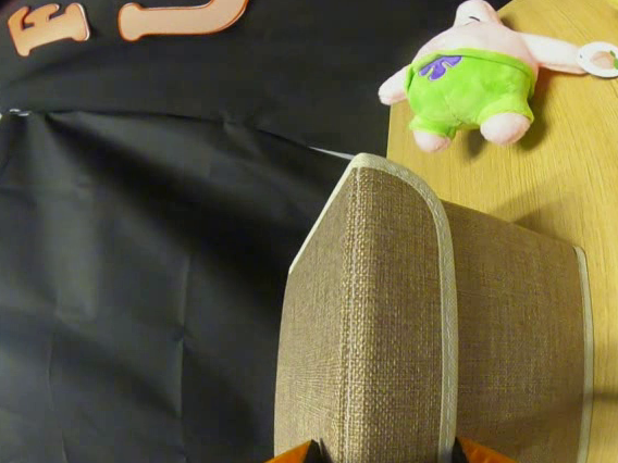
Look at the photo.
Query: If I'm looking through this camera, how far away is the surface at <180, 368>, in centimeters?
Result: I'd estimate 73.3 cm.
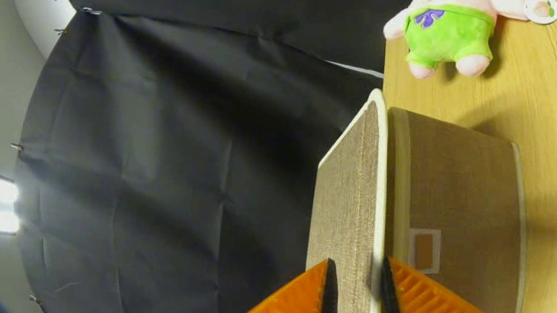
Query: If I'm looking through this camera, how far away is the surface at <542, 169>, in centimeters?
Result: I'd estimate 20.2 cm.
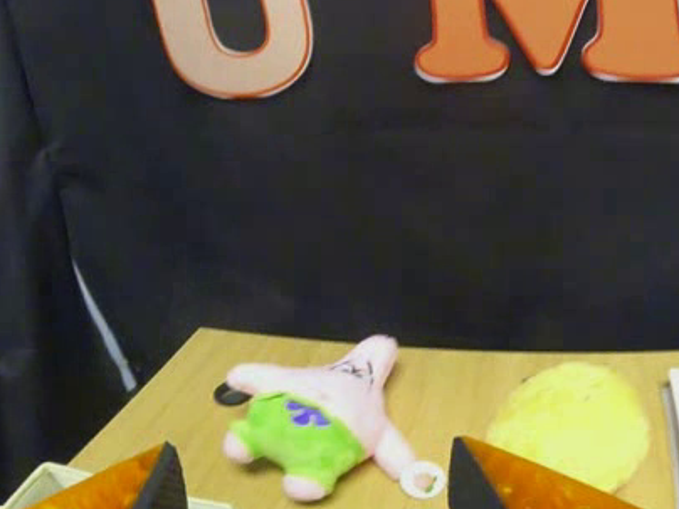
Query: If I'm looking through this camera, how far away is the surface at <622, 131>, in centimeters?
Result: I'd estimate 57.9 cm.
